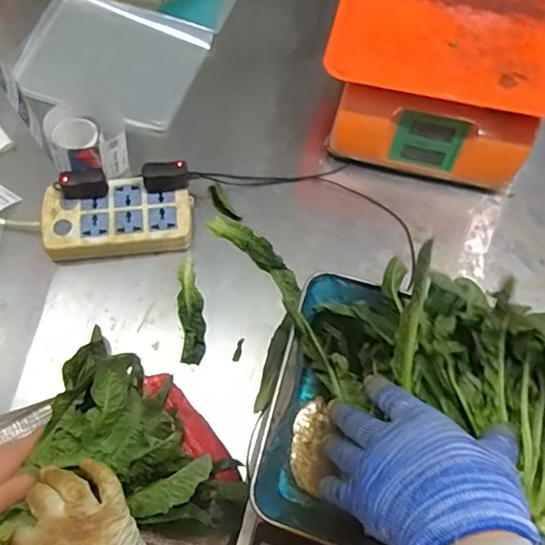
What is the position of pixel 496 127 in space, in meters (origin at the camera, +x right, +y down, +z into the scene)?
(0.257, -0.167, 0.666)

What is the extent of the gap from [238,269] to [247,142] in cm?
21.8

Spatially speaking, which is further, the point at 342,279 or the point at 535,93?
the point at 535,93

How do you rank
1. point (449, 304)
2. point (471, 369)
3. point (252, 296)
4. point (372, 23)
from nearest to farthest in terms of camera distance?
point (471, 369) → point (449, 304) → point (252, 296) → point (372, 23)

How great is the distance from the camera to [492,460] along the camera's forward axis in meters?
0.302

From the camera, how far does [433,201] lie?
0.711 metres

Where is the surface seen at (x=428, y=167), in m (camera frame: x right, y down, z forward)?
(0.193, -0.130, 0.704)

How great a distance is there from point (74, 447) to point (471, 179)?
56.8cm

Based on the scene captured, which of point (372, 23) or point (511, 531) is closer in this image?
point (511, 531)

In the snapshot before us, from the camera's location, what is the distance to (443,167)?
70.0 centimetres

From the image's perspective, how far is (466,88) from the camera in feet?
2.174

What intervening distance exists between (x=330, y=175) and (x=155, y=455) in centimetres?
44.9

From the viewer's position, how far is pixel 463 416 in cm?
39.3

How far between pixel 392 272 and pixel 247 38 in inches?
18.92

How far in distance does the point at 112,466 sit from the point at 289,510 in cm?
14.7

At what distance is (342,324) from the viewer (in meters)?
0.467

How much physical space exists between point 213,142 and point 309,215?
0.584ft

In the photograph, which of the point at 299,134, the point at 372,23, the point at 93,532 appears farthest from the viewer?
the point at 299,134

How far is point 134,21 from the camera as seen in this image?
2.529 feet

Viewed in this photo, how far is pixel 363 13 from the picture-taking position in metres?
0.691

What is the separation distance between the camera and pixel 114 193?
63.3cm

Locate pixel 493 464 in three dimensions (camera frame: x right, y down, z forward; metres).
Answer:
(0.120, 0.107, 0.299)

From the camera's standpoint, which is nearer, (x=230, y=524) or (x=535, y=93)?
(x=230, y=524)
